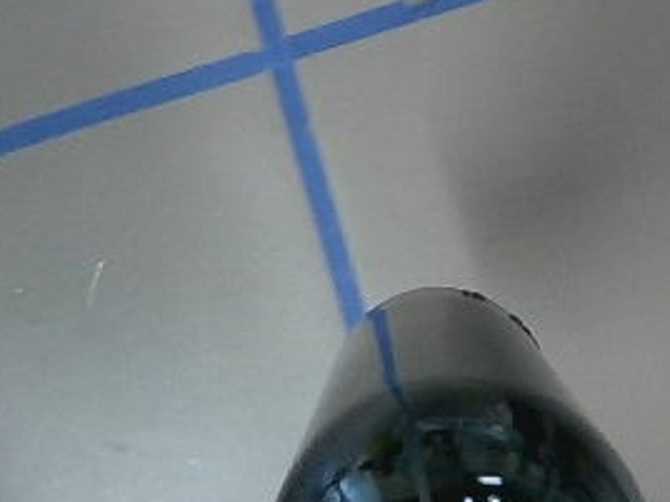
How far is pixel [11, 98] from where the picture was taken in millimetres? around 476 millimeters
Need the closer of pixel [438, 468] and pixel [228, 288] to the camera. pixel [438, 468]
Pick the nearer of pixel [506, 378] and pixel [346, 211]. pixel [506, 378]
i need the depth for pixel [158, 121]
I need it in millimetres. around 471 millimeters
